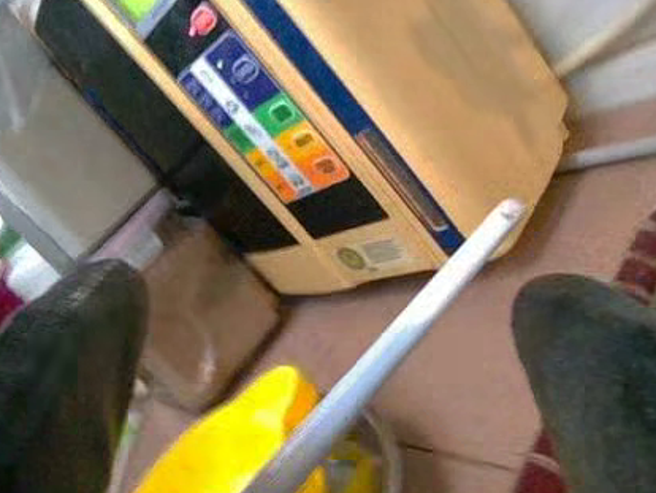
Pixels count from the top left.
<question>Which is further off, the spot at x=419, y=130 or the thin white rod @ x=312, y=431?
A) the thin white rod @ x=312, y=431
B) the spot at x=419, y=130</question>
<answer>B</answer>
<question>Which is further off, the spot at x=558, y=414 or the spot at x=235, y=164?
A) the spot at x=235, y=164
B) the spot at x=558, y=414</question>
<answer>A</answer>
<question>Which is further off, the spot at x=16, y=26 or the spot at x=390, y=70?
A) the spot at x=390, y=70
B) the spot at x=16, y=26</question>
<answer>B</answer>
